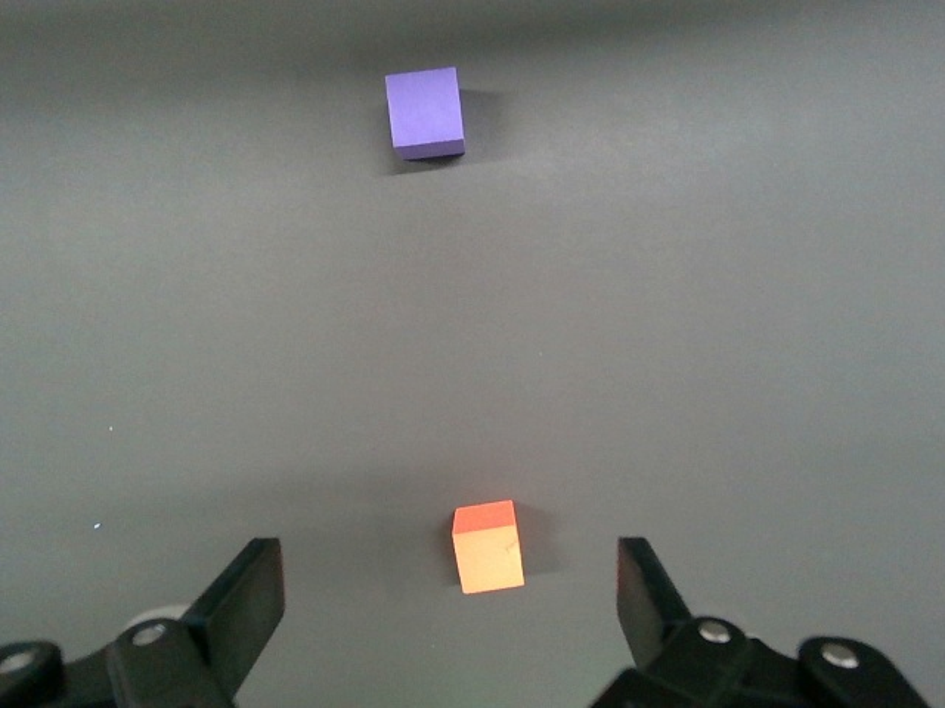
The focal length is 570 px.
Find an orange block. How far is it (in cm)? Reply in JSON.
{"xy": [488, 549], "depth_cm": 54.8}
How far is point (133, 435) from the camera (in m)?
0.594
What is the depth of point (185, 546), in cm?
61.2
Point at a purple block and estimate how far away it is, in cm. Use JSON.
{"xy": [424, 109], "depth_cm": 49.2}
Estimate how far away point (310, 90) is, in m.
0.542
